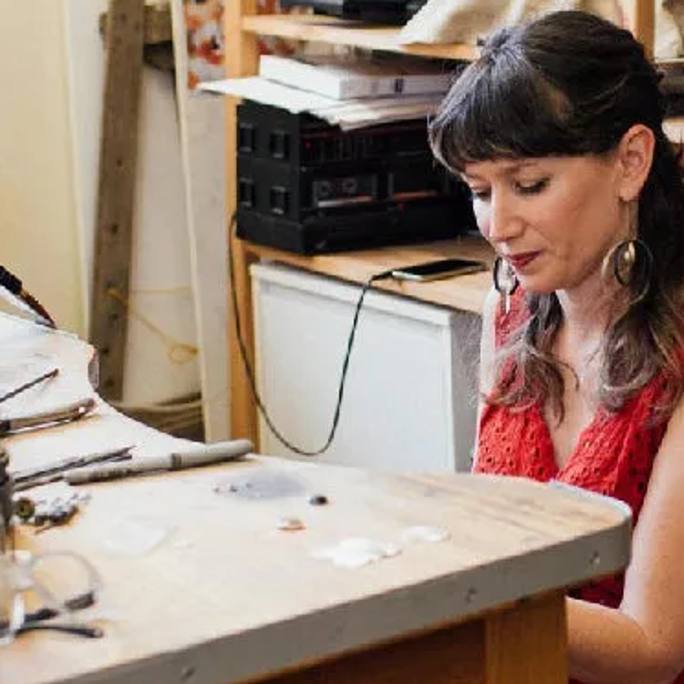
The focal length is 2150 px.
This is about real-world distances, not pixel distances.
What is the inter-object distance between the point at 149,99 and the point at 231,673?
116 inches

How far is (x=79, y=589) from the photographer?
1300 mm

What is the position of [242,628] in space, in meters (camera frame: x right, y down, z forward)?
(-0.06, 0.16, 1.21)

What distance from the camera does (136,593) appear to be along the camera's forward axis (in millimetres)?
1286

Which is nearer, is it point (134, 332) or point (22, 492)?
point (22, 492)

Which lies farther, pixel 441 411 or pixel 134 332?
pixel 134 332

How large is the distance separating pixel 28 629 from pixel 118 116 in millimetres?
2840

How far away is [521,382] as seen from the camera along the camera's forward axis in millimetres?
1982

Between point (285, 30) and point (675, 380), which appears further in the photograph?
point (285, 30)

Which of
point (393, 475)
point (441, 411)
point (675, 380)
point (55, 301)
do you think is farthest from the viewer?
point (55, 301)

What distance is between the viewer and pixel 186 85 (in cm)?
400

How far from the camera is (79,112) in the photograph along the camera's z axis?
13.1 ft

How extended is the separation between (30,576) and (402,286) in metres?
2.09

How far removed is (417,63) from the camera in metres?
3.55

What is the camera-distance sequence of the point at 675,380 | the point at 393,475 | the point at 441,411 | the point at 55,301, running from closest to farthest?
the point at 393,475, the point at 675,380, the point at 441,411, the point at 55,301

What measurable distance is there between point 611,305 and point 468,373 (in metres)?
1.47

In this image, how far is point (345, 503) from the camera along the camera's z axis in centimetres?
143

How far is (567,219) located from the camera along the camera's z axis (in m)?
1.82

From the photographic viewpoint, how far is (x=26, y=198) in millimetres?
4012

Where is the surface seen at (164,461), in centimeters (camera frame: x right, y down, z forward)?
(-13, 9, 159)

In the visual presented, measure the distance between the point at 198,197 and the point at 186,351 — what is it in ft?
1.04

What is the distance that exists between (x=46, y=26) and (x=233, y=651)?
2.92 metres

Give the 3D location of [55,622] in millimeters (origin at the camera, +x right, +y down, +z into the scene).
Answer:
(-163, 160, 1237)
